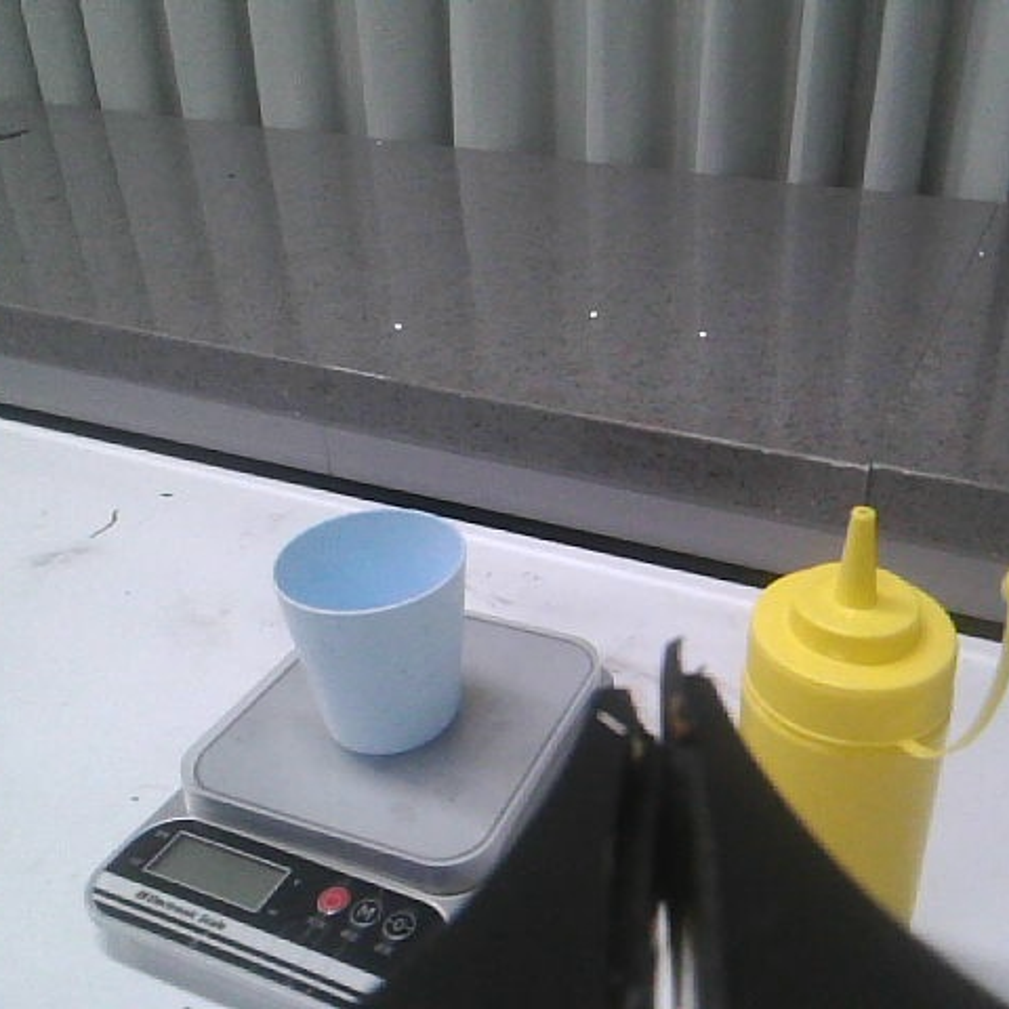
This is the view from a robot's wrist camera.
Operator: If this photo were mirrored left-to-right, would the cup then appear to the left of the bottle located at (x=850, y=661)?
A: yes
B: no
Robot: B
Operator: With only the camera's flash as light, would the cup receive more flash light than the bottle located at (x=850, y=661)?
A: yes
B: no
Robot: B
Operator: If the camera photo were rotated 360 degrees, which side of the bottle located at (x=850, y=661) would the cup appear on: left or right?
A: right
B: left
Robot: B
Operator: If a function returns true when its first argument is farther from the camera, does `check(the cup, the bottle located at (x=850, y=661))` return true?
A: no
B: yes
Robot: B
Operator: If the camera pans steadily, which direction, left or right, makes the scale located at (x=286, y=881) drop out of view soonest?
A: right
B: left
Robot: A
